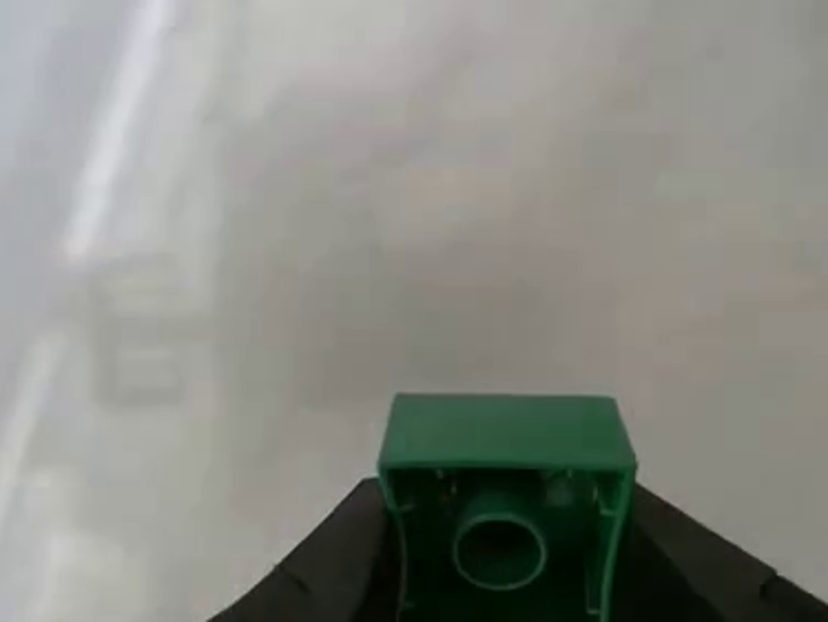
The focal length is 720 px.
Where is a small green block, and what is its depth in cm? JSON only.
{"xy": [505, 465], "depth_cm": 8.6}
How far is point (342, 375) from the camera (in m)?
0.157
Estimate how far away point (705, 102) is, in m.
0.152
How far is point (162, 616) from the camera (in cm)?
16.6
